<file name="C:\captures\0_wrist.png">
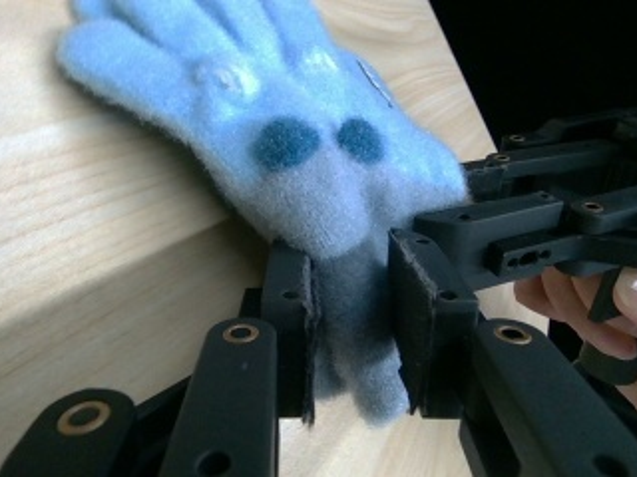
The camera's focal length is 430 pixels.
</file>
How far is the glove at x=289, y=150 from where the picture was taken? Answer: about 8.6 cm
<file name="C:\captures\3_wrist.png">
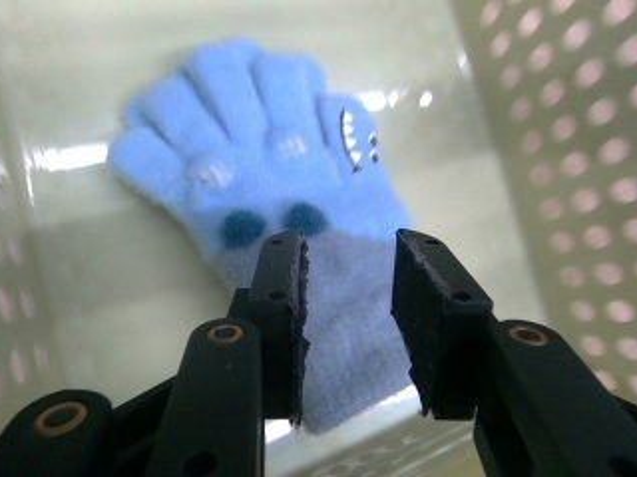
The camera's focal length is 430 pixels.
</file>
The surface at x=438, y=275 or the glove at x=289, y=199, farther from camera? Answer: the glove at x=289, y=199
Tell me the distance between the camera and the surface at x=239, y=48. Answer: about 16.0 cm
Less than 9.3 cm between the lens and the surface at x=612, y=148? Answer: no
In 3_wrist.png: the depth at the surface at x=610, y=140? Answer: about 15.9 cm
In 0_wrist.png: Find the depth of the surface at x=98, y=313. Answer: about 8.5 cm
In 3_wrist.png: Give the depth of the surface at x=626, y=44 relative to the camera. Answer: about 14.8 cm
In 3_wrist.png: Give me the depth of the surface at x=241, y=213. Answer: about 13.8 cm
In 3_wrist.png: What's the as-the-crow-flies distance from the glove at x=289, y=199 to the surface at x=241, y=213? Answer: about 1.7 cm
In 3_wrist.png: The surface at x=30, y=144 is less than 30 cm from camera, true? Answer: yes
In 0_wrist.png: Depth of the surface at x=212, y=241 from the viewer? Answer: about 11.3 cm
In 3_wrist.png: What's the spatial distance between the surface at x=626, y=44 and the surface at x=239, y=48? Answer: about 13.5 cm
